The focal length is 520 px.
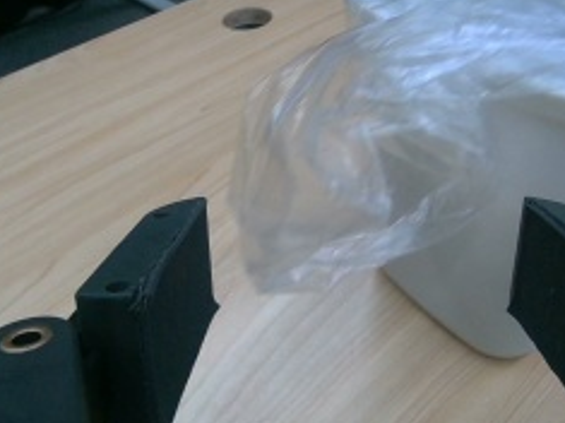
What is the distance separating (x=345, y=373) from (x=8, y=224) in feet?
0.791

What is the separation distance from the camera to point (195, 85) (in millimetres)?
450

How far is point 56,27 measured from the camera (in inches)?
83.18

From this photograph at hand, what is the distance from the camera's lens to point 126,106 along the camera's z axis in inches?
17.18

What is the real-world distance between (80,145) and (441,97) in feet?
1.055

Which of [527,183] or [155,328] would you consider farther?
[527,183]

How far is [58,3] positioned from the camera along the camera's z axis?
88.79 inches

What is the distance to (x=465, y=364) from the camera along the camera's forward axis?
24.6 centimetres

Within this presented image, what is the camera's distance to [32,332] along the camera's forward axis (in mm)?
73

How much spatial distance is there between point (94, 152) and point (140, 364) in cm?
34.9

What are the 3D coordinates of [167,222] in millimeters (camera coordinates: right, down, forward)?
(-21, 2, 96)

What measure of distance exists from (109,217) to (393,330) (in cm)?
19.6

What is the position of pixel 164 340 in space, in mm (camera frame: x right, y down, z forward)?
(-18, 20, 80)

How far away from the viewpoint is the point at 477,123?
0.498 ft

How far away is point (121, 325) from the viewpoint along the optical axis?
0.073 m

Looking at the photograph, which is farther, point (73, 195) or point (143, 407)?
point (73, 195)

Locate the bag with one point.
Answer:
(354, 169)

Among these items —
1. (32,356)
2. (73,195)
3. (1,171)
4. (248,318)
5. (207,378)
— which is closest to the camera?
(32,356)
